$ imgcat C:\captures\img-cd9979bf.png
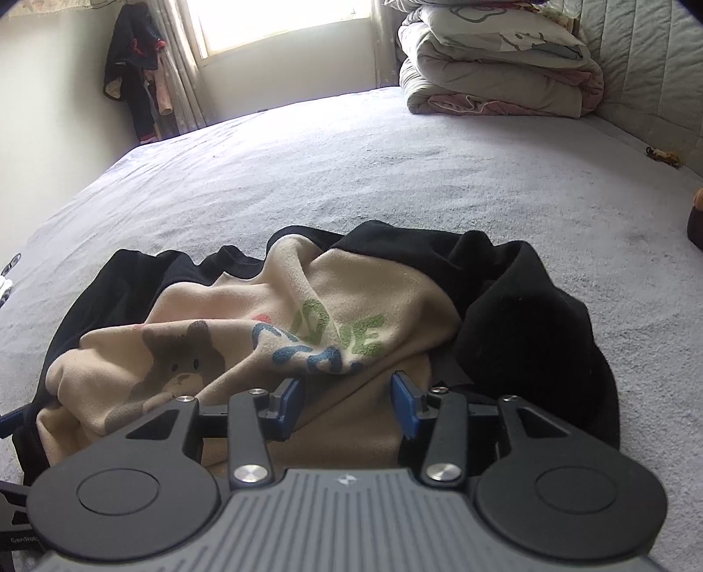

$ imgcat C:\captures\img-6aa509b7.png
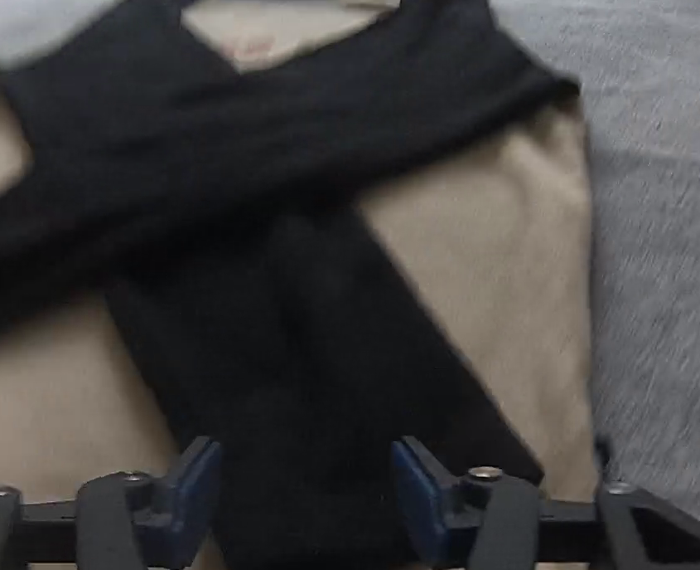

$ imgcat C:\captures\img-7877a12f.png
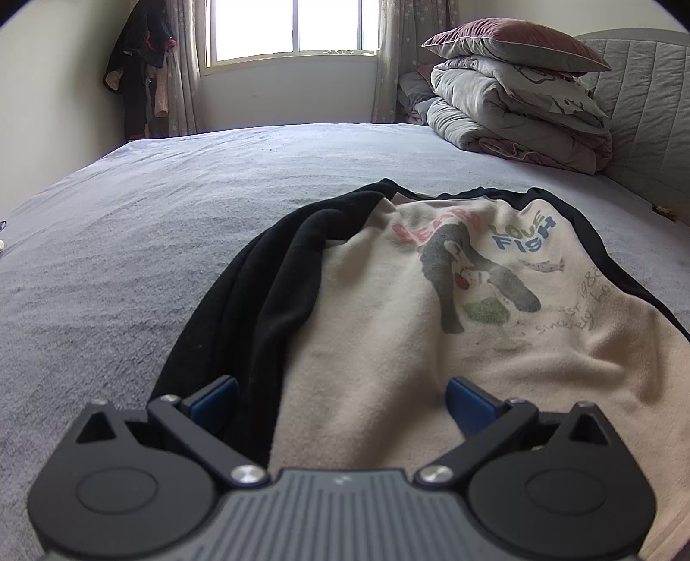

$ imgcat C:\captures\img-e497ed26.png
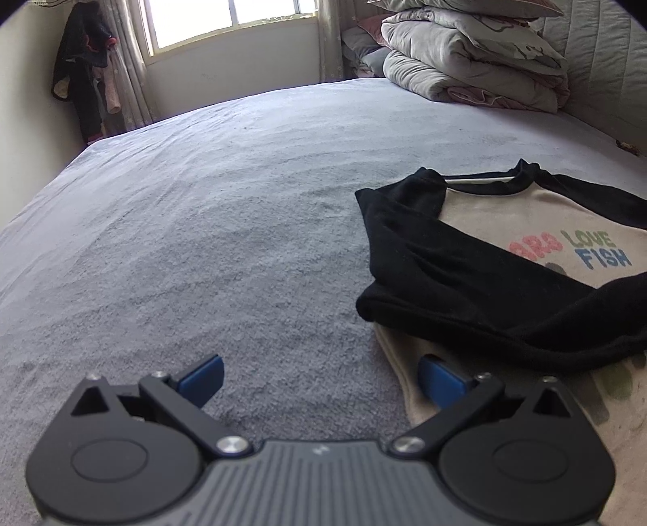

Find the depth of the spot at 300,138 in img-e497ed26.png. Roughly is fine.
0.48 meters
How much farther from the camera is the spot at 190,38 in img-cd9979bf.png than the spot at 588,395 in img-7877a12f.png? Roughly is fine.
1.59 meters
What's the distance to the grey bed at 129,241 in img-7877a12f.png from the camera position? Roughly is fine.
0.29 meters
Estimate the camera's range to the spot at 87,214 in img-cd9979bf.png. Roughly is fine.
0.72 meters
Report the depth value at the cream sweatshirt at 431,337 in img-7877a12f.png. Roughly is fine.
0.17 meters
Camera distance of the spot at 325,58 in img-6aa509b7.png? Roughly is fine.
0.33 meters
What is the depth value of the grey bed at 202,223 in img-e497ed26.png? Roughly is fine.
0.30 meters
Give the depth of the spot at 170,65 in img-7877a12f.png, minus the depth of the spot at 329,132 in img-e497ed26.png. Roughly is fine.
1.11 meters
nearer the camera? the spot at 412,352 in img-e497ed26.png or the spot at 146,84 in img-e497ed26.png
the spot at 412,352 in img-e497ed26.png
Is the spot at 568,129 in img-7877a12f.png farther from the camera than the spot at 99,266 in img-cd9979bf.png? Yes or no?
yes
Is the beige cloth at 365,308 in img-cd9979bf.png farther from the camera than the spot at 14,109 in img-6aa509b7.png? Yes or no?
no
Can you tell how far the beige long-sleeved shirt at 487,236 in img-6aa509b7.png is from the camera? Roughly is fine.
0.22 meters
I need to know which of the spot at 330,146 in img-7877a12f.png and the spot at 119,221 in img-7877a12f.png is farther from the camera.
the spot at 330,146 in img-7877a12f.png
